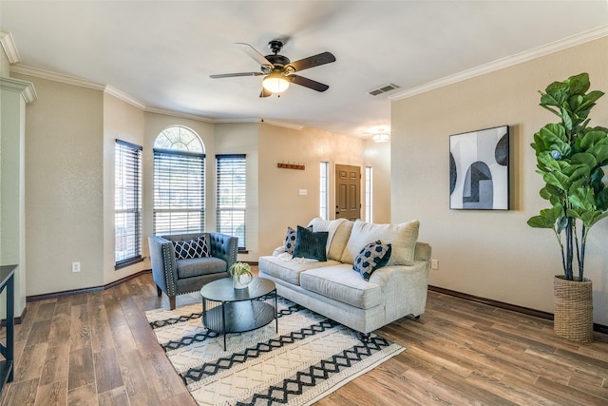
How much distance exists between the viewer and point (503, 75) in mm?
3240

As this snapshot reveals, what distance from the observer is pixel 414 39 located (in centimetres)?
275

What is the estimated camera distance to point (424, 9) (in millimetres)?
2307

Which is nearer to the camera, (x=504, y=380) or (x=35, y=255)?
(x=504, y=380)

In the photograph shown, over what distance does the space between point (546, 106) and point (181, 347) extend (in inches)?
155

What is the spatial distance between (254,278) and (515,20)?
3367mm

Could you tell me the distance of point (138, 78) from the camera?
363 centimetres

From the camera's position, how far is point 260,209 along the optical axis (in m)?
5.57

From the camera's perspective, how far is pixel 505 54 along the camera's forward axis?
3.06 m

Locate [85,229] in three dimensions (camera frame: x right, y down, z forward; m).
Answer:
(-2.89, 0.35, 3.77)

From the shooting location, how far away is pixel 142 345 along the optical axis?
2.47 m

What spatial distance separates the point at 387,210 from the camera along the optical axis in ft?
23.6

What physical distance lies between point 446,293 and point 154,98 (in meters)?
5.03

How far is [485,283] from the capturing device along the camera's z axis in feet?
11.1

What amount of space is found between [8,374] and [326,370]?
6.86ft

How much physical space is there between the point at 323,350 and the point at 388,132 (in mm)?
5130

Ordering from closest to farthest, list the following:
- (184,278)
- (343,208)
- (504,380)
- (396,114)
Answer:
(504,380) < (184,278) < (396,114) < (343,208)

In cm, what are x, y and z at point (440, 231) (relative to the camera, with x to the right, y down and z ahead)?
(182, 38, 382)

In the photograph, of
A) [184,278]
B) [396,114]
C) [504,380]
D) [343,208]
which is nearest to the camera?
[504,380]

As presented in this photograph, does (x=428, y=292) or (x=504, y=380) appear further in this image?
(x=428, y=292)

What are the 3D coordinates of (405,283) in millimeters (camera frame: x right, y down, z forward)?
(975, 778, 2752)

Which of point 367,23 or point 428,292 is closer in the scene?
point 367,23

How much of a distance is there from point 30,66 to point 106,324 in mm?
3075
